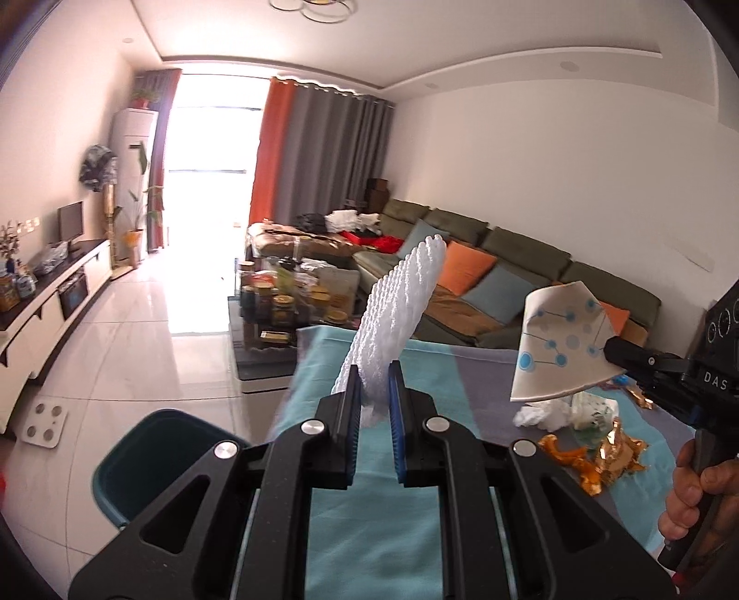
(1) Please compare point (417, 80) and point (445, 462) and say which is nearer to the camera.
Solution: Point (445, 462), I think.
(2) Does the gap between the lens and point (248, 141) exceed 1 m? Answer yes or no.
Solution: yes
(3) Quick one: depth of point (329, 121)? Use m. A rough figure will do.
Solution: It's roughly 3.2 m from the lens.
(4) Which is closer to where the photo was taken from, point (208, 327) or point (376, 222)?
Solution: It's point (208, 327).
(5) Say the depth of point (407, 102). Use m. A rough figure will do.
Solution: The camera is 3.2 m from point (407, 102).
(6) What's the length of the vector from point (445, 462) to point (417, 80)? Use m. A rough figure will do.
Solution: Roughly 3.5 m.
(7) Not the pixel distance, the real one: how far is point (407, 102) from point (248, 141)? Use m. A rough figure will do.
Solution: I get 2.2 m.
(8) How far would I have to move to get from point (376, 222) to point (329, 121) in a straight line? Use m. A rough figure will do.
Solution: Looks like 1.6 m.
